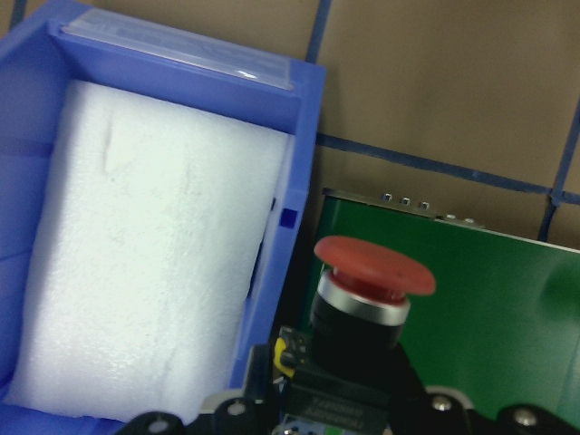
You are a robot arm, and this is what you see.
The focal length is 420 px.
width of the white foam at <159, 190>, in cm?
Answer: 16.5 cm
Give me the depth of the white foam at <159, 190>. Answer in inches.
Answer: 12.8 in
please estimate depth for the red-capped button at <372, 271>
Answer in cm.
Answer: 13.9 cm
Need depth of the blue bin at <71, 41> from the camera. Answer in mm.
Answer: 282 mm
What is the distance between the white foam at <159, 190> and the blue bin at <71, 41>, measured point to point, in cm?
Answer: 11.7 cm
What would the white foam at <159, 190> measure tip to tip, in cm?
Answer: 25.4 cm
